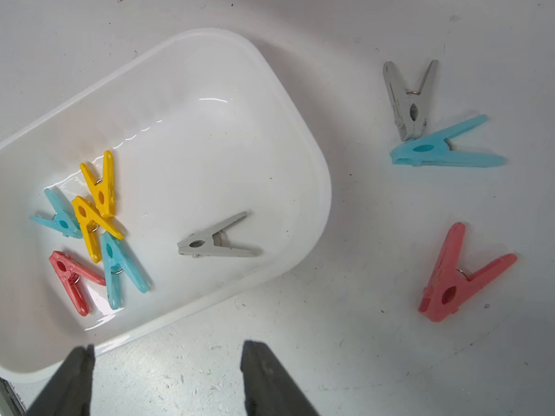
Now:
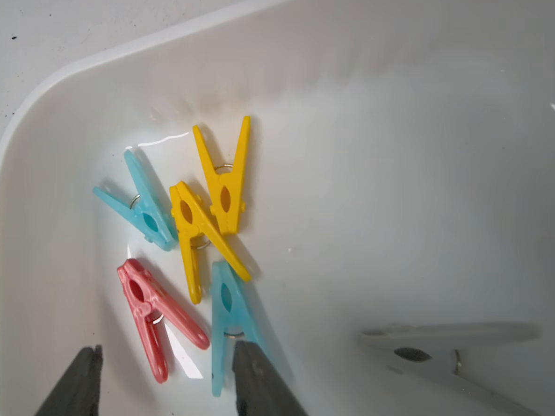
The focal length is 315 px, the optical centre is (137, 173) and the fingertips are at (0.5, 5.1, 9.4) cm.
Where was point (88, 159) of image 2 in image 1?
[23, 200]
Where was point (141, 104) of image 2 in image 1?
[49, 158]
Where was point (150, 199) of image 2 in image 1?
[62, 212]
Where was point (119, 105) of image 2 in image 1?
[36, 163]
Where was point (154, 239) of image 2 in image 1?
[68, 233]
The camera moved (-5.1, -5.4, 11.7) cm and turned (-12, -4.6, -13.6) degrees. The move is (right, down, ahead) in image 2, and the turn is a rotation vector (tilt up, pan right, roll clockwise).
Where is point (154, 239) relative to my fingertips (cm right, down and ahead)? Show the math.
In image 1: (68, 233)
Lens distortion: small
Corrected for the turn = (68, 233) rotated by (12, 4.6, 13.6) degrees = (91, 152)
Parallax in y = 152 − 239 = -87 px
Pixels from centre = 152 − 173 = -21 px
Depth = (focal length × move down − pixels from centre × move ahead) ÷ parallax = (315 × (-5.4) − (-21) × 11.7) ÷ (-87) = (-1701 − (-245.7)) ÷ (-87) = -1455.3 ÷ (-87) = 16.7 cm
Right of the camera ≈ 0.9 cm
Down from the camera ≈ 3.3 cm
Offset = (right, down, depth) − fingertips = (0.9, 3.3, 16.7) − (0.5, 5.1, 9.4) = (0.4, -1.8, 7.3) cm
Would the fingertips close on that exact spot? no
